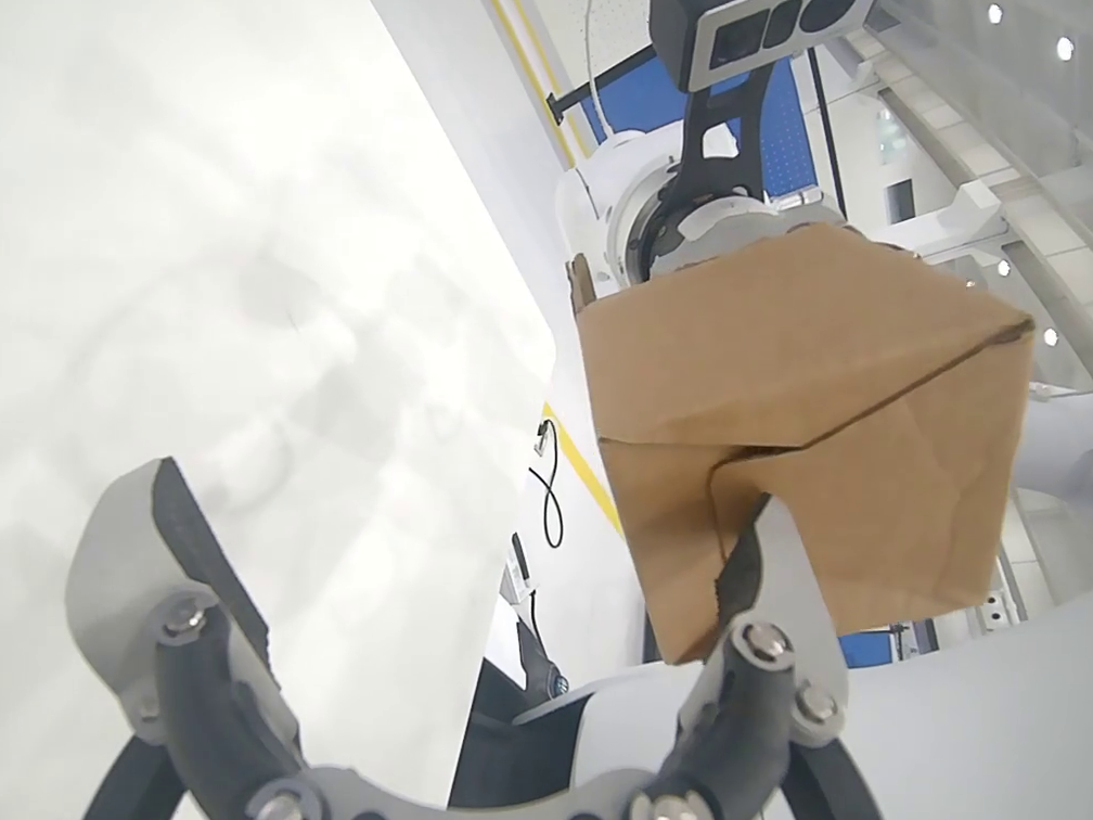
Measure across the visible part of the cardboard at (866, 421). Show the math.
Actual size ~ 8.3 cm
Endpoints: (605, 465), (1025, 395)
Size in the image = sqrt((1025 - 605)**2 + (465 - 395)**2) = 426 px
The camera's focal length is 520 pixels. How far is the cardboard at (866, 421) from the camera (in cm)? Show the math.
Distance from the camera = focal length * actual size / size in the image = 520 * 8.3 / 426 = 10.1 cm
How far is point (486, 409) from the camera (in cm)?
53.8
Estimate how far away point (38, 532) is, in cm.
21.4
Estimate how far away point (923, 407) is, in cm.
9.6
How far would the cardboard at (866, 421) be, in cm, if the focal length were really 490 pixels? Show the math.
Distance from the camera = focal length * actual size / size in the image = 490 * 8.3 / 426 = 9.5 cm
